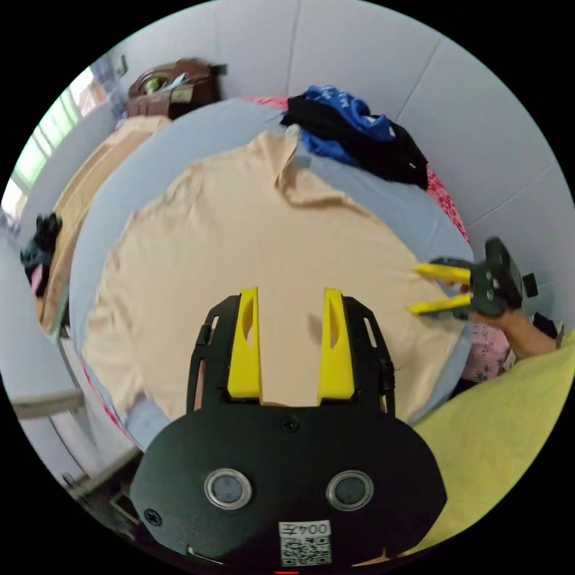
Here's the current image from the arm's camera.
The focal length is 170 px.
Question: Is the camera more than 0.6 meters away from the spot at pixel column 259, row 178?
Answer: no

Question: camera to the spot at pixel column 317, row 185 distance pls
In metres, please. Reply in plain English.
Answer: Depth: 0.380 meters.

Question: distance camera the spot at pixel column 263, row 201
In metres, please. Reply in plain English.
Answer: 0.348 meters from the camera.

